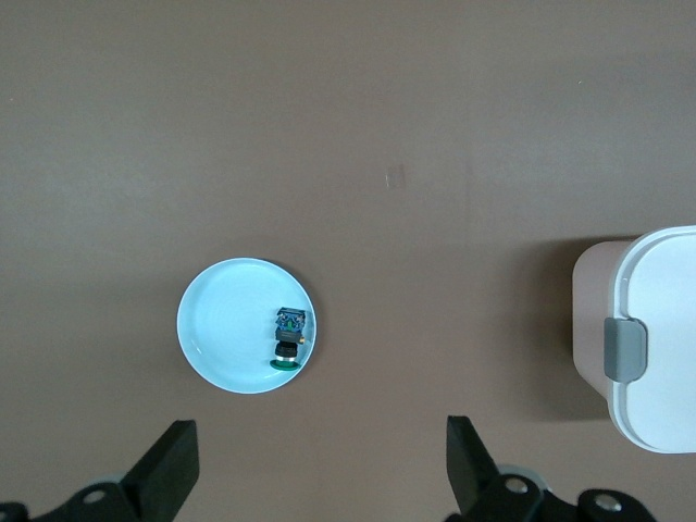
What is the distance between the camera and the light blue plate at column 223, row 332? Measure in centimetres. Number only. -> 57.4
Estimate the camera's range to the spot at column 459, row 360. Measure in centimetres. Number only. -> 57.8
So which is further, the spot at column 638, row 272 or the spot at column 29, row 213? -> spot at column 29, row 213
